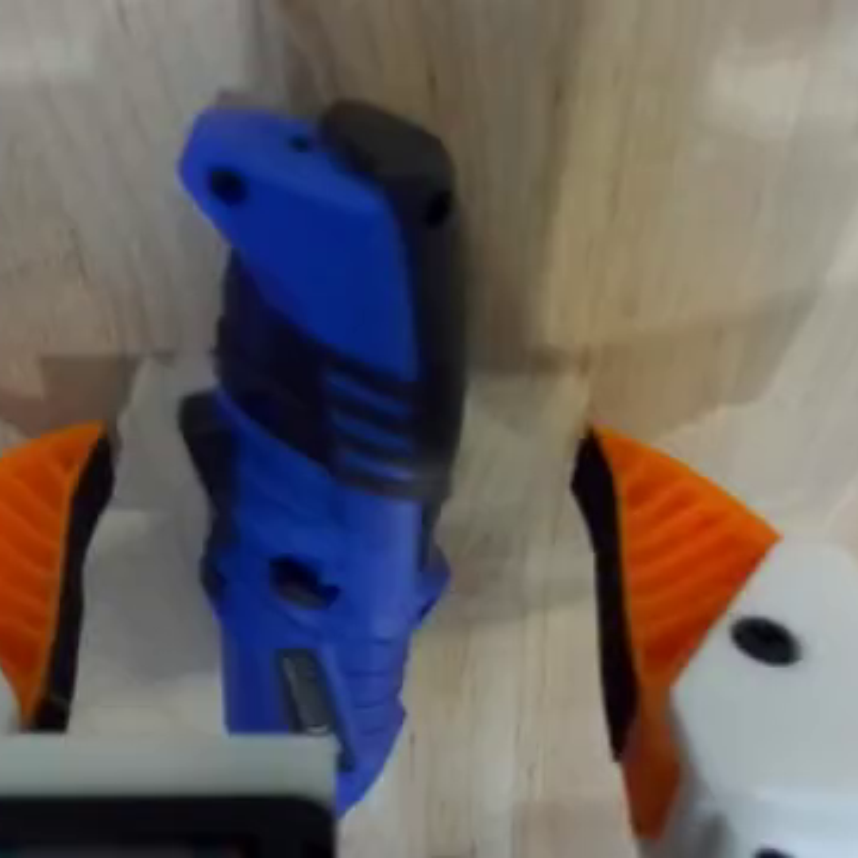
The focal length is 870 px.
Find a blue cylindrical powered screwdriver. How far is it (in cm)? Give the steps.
Pixel: (320, 432)
Endpoints: (194, 457), (451, 457)
Apparent span = 451 - 194 = 257 px
Real span: about 4.9 cm
Depth = focal length * real span / apparent span = 870 * 4.9 / 257 = 16.6 cm
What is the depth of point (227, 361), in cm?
16.2
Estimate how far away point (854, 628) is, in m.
0.110
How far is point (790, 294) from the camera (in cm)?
18.5
